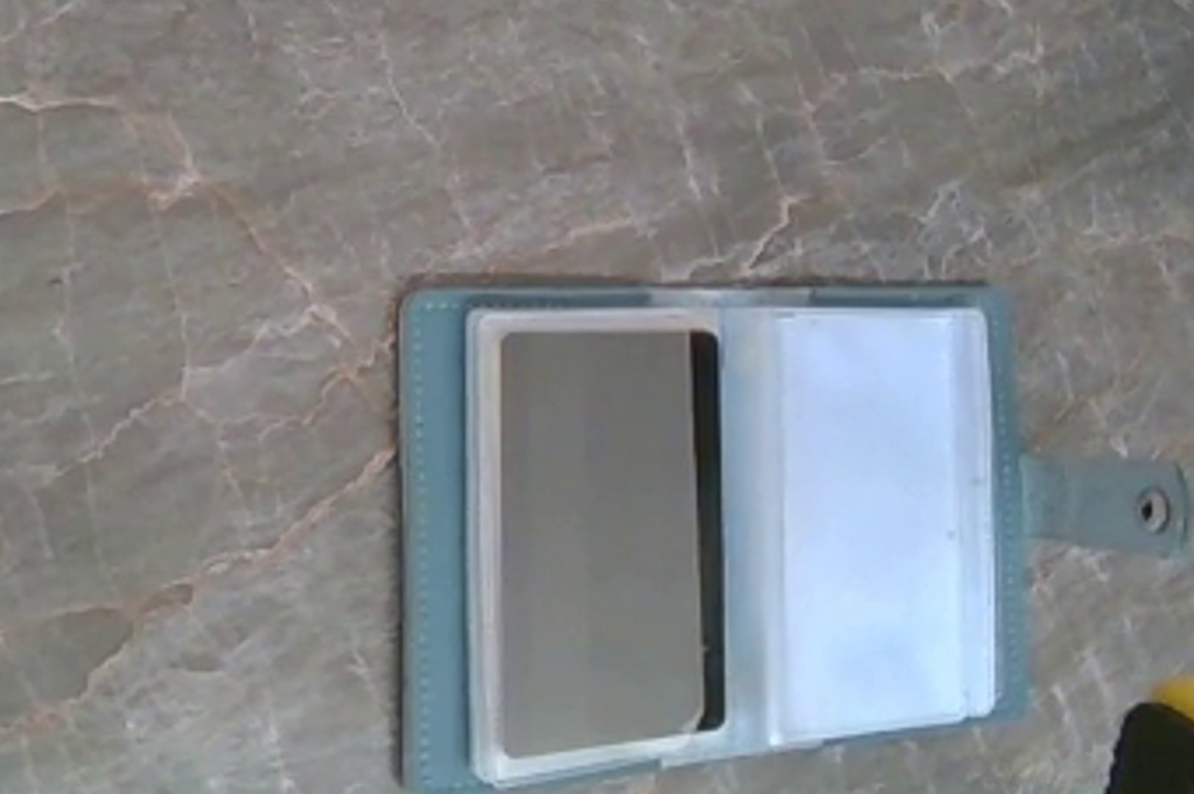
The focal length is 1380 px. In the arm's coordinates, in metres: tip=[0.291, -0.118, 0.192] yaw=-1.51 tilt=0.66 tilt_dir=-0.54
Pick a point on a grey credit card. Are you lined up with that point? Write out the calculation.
Grey credit card: pixel (614, 627)
Where the gripper would land if lowered vertically: (69, 490)
Gap right in the image ≈ 0.109 m
Gap up in the image ≈ -0.033 m
Image right, in the arm's axes = (cos(yaw), sin(yaw)) = (cos(-1.51), sin(-1.51)) = (0.061, -0.998)
Image up, in the arm's axes = (-sin(yaw), cos(yaw)) = (0.998, 0.061)
Move = gap right × image right + gap up × image up = 0.109 × (0.061, -0.998) + (-0.033) × (0.998, 0.061) = (-0.026, -0.111) m
New position = tip + move = (0.291, -0.118) + (-0.026, -0.111) = (0.265, -0.229) m
Distance to move = √((-0.026)² + (-0.111)²) = 0.114 m
Lined up (within 0.02 m)? 0.114 ≥ 0.02, so no
